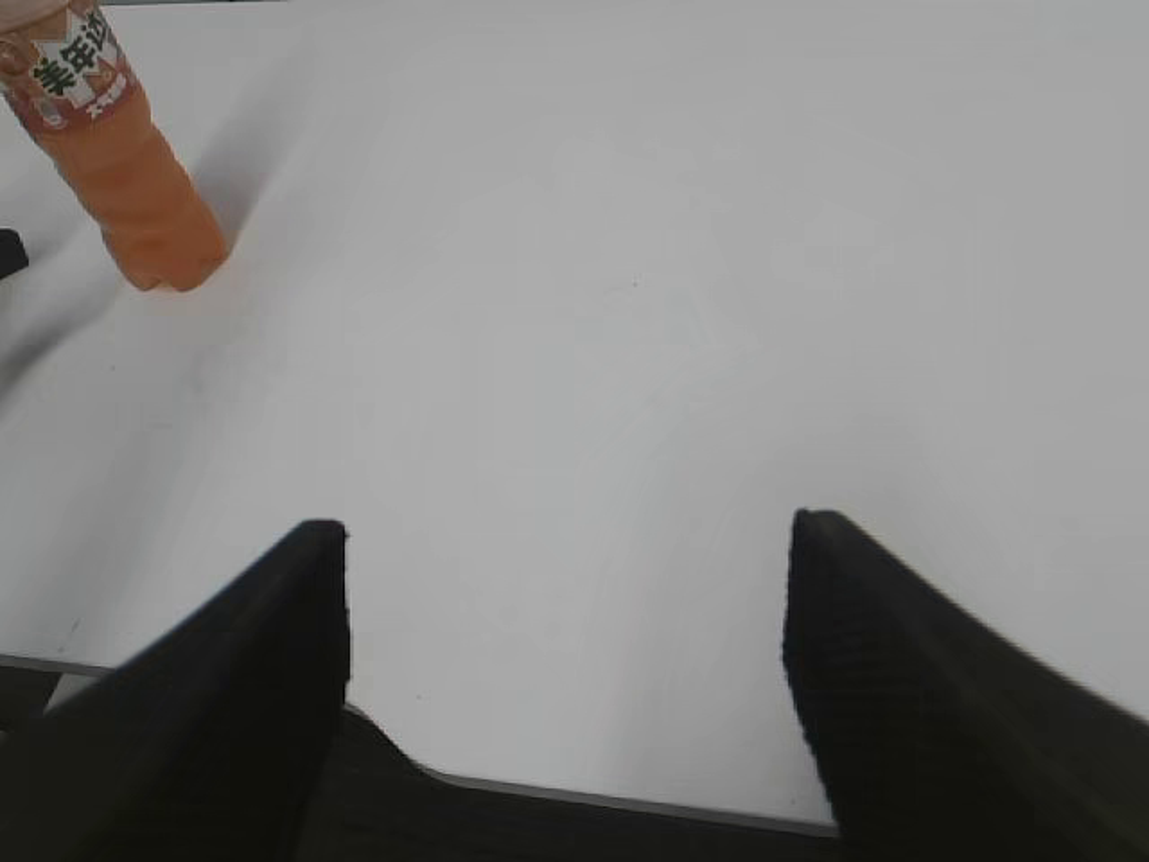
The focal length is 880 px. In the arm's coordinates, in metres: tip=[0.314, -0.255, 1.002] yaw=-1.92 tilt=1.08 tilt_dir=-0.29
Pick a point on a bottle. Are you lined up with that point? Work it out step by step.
Bottle: at (131, 171)
Spot straight below the gripper: below the picture
Error right in the picture ≈ -0.196 m
Error up in the picture ≈ 0.258 m
Picture right, in the arm's axes = (cos(yaw), sin(yaw)) = (cos(-1.92), sin(-1.92)) = (-0.342, -0.940)
Picture up, in the arm's axes = (-sin(yaw), cos(yaw)) = (0.940, -0.342)
Move = error right × picture right + error up × picture up = -0.196 × (-0.342, -0.940) + 0.258 × (0.940, -0.342) = (0.310, 0.096) m
Goal = tip + move = (0.314, -0.255) + (0.310, 0.096) = (0.624, -0.159) m
Length of the move = √(0.310² + 0.096²) = 0.325 m
Lined up (within 0.02 m)? 0.325 ≥ 0.02, so no
